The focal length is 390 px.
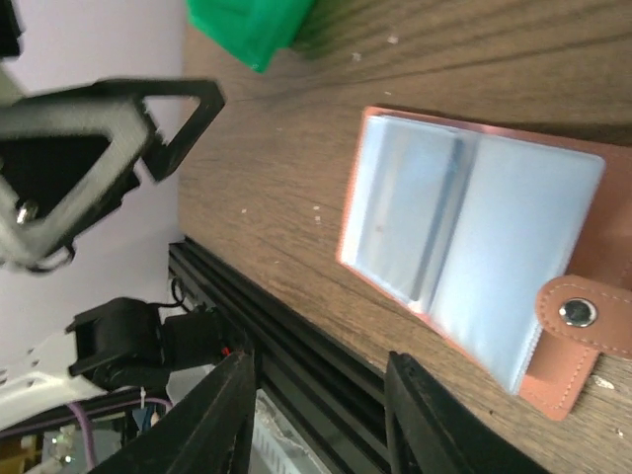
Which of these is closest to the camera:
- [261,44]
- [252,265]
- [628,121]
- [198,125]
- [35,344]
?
[628,121]

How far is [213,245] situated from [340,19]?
32.1 centimetres

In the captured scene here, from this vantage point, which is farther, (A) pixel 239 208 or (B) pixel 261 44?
(A) pixel 239 208

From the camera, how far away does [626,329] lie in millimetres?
116

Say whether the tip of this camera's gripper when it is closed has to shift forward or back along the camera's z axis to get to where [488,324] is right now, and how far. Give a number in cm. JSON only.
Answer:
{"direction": "forward", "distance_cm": 7.1}

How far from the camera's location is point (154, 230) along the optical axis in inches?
27.34

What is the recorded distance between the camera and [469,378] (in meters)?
0.190

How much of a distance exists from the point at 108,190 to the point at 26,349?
2.098 feet

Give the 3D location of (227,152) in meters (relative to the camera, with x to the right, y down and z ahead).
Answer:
(-0.101, -0.098, 0.449)

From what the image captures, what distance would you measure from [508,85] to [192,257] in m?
0.529

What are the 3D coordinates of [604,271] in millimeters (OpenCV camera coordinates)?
(101, 12, 132)

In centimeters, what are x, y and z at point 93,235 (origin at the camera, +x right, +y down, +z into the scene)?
(-37.0, -0.3, 64.0)

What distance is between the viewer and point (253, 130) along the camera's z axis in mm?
390

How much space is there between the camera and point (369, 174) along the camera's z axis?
0.756 feet

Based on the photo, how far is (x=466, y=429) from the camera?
58 mm

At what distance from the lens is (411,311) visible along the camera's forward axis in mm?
220

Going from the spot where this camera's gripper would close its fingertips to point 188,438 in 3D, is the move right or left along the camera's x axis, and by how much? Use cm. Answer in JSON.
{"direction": "left", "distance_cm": 2.0}

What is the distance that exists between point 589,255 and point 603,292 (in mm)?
21

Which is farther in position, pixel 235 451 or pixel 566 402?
pixel 566 402

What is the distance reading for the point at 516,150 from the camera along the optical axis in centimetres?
15.4

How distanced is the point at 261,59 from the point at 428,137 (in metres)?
0.167

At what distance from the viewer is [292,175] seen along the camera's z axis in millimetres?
326

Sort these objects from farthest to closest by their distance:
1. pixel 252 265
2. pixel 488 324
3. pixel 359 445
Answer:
pixel 252 265 > pixel 359 445 > pixel 488 324

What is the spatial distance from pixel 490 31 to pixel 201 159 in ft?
1.394

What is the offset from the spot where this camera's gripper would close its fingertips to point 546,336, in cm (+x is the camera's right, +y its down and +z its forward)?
(8.9, 0.4, 5.3)

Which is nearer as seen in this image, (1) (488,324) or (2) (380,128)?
(1) (488,324)

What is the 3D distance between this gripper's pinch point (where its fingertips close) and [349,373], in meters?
0.194
